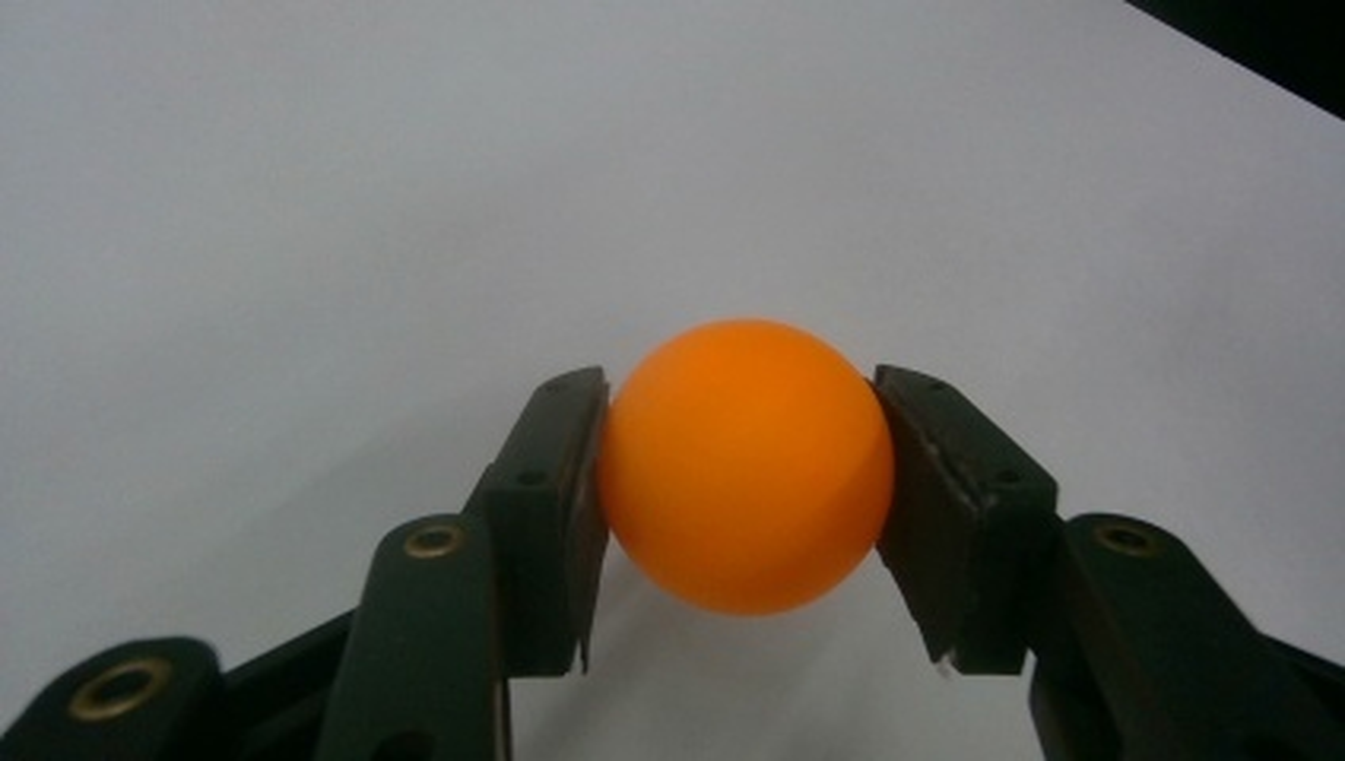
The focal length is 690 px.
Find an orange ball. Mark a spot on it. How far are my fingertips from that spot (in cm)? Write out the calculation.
Where the fingertips would meet: pixel (731, 426), depth ≈ 11.4 cm
Orange ball: pixel (743, 461), depth ≈ 7.6 cm
Forward = object depth − fingertip depth = 7.6 − 11.4 = -3.8 cm
Right of the fingertips ≈ -0.2 cm
Down from the fingertips ≈ 0.1 cm
Total distance = √(forward² + right² + down²) = √((-3.8)² + (-0.2)² + 0.1²) = 3.8 cm
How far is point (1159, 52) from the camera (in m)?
0.306
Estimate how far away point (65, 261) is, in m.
0.147
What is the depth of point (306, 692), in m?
0.064
